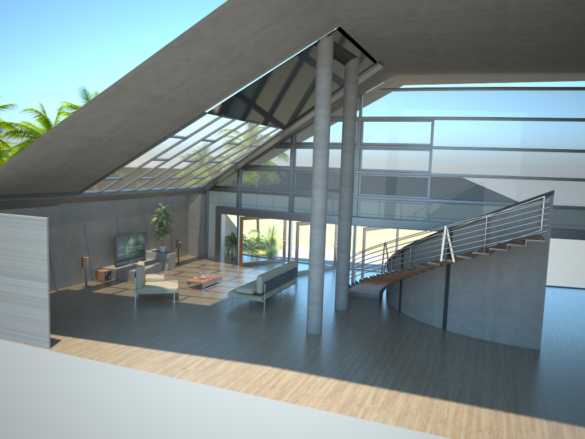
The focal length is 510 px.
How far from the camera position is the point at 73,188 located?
1398 cm

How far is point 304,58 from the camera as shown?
474 inches

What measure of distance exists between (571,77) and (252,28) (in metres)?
11.8

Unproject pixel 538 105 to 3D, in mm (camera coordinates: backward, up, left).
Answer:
(-16092, 3620, -7812)

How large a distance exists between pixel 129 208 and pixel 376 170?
8888 mm

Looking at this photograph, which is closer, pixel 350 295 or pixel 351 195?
pixel 351 195

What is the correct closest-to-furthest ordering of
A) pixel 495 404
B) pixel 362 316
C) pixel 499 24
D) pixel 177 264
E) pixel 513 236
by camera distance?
pixel 495 404, pixel 499 24, pixel 513 236, pixel 362 316, pixel 177 264

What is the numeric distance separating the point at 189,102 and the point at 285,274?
20.2 ft

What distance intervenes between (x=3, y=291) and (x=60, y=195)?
3.55 m

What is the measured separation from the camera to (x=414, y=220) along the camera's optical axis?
1733 cm

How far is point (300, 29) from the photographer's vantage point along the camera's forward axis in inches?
416

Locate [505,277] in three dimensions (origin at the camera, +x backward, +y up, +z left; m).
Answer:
(-11.72, -1.34, -4.92)

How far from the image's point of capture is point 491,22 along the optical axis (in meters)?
10.7

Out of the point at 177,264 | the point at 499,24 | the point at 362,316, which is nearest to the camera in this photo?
the point at 499,24

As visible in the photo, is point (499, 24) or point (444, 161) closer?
point (499, 24)

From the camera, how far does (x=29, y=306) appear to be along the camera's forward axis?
10.7 metres

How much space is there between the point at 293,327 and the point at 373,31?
730 centimetres

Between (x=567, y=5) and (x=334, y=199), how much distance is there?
10081mm

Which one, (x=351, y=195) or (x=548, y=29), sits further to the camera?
(x=351, y=195)

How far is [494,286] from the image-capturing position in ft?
38.9

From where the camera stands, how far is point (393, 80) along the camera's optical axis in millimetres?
17684

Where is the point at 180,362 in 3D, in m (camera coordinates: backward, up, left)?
(-10.12, -2.86, 2.23)

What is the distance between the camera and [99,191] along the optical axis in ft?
49.4
